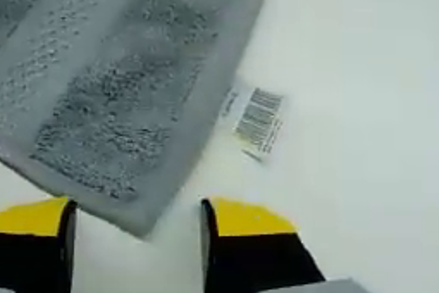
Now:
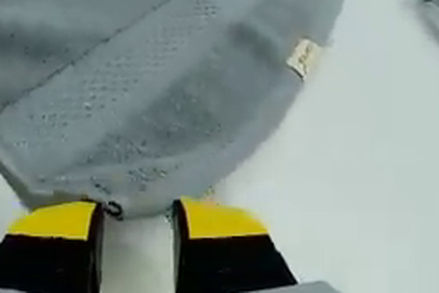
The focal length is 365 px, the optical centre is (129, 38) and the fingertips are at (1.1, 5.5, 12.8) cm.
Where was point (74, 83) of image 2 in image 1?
[32, 33]
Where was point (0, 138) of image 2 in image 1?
out of view
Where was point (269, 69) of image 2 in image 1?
out of view
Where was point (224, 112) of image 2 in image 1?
[201, 0]
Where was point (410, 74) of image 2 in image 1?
out of view
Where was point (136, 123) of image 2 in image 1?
[107, 47]
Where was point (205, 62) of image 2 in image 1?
out of view
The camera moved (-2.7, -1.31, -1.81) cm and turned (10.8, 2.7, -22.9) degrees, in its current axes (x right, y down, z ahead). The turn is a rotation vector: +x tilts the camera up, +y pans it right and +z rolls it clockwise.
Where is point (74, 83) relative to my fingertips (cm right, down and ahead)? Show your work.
Same point in image 1: (32, 33)
Lens distortion: small
Corrected for the turn = (32, 33) rotated by (-10.8, -2.7, 22.9) degrees = (9, 59)
Shift in x = 9 - 74 = -65 px
Pixels from centre = 9 - 129 = -120 px
Depth = (focal length · move right - pixels from centre · move ahead) / shift = (365 · (-2.7) - (-120) · (-1.81)) / (-65) = (-985.5 - 217.2) / (-65) = -1202.7 / (-65) = 18.5 cm
Right of the camera = (x - centre x) · depth / focal length = (74 - 129) · 18.5 / 365 = -2.8 cm
Down from the camera = (y - centre y) · depth / focal length = (83 - 38) · 18.5 / 365 = 2.3 cm
Offset = (right, down, depth) - fingertips = (-2.8, 2.3, 18.5) - (1.1, 5.5, 12.8) = (-3.9, -3.2, 5.7) cm
Is that point where the fingertips would close? no
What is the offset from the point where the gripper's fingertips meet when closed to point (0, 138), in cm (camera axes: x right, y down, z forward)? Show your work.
Same point in image 1: out of view, so can't triangulate
Estimated depth ≈ 15.2 cm
Right of the camera ≈ -5.8 cm
Down from the camera ≈ 4.5 cm
Offset = (right, down, depth) - fingertips = (-5.8, 4.5, 15.2) - (1.1, 5.5, 12.8) = (-6.9, -1.0, 2.4) cm
Is that point where the fingertips would close? no
